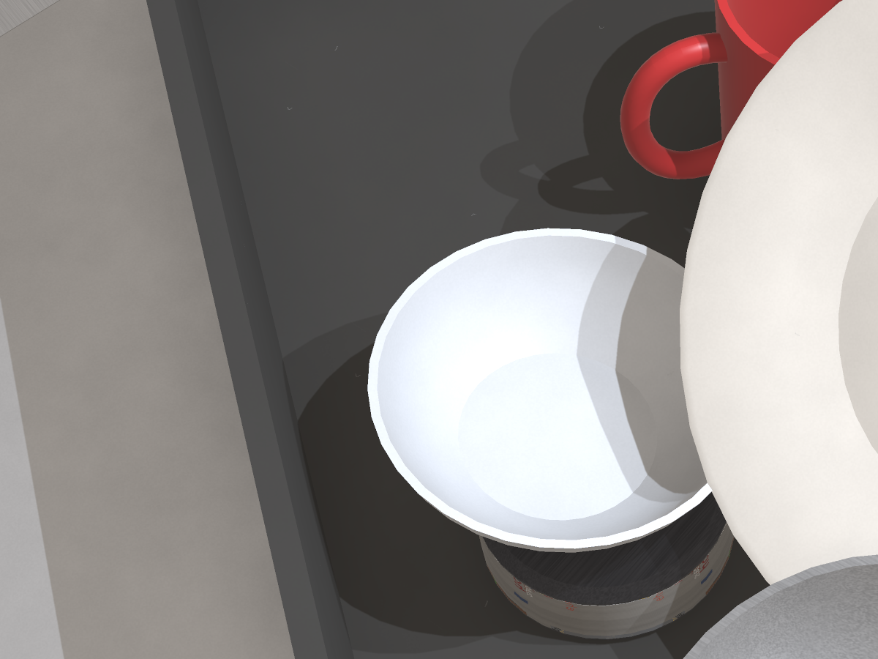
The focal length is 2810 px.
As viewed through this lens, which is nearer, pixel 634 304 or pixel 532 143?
pixel 634 304

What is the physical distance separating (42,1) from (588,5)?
1.295 meters

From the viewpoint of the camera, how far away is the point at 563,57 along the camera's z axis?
104.5 cm

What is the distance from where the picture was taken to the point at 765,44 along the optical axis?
100.1cm

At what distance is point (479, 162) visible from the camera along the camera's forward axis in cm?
102.5

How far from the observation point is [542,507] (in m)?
0.898

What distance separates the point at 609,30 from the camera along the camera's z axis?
1049 millimetres

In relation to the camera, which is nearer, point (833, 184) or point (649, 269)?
point (833, 184)

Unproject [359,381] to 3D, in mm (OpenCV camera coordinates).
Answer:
(-28, 18, 983)

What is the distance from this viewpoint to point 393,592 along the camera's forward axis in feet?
3.081

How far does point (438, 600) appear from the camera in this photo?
36.84 inches

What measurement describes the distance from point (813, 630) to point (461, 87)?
30.9cm

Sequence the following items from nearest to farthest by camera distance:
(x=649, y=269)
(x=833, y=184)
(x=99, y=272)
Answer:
(x=833, y=184) < (x=649, y=269) < (x=99, y=272)

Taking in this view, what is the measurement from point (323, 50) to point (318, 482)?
0.606 feet

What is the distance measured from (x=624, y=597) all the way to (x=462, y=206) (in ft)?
0.609

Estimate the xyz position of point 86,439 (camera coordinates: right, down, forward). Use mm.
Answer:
(-124, 39, 987)

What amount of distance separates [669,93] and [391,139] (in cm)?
10.3

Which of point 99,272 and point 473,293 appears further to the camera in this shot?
point 99,272

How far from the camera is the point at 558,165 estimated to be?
1021 millimetres

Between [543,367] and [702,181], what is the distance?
119mm

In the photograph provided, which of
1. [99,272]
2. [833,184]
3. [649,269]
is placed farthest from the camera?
[99,272]

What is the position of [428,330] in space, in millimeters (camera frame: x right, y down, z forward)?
(-3, 0, 917)

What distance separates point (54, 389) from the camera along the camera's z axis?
3.279ft
